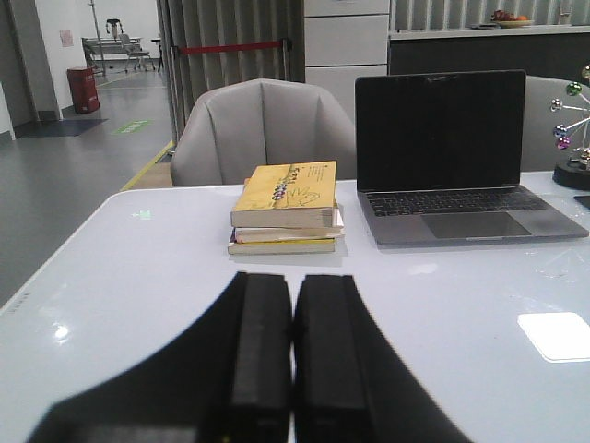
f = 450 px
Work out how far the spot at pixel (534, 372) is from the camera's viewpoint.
0.416 m from the camera.
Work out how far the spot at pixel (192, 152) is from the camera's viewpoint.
1.076 m from the camera.
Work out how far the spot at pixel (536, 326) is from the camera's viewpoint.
0.477 m from the camera.
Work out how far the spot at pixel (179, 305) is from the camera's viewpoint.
0.535 m from the camera.
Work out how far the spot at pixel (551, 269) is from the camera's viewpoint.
0.580 m from the camera.
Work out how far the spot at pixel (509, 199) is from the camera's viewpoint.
0.771 m from the camera.
